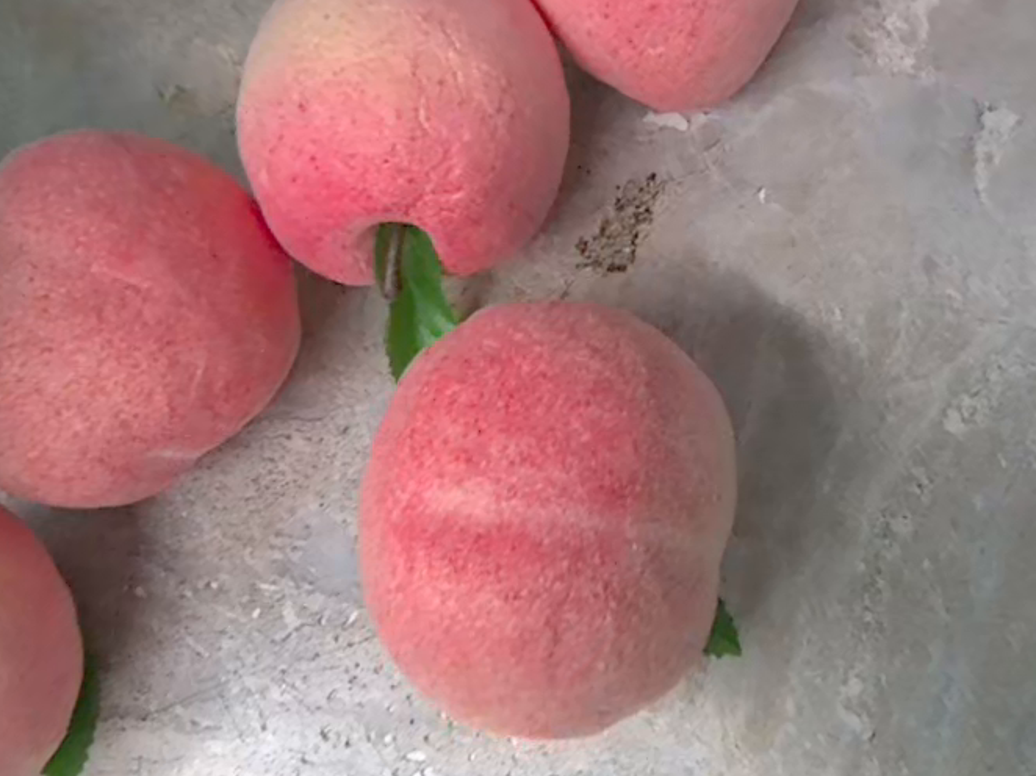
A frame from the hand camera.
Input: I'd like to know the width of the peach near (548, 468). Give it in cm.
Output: about 6.7 cm
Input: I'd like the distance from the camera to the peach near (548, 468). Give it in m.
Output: about 0.181 m
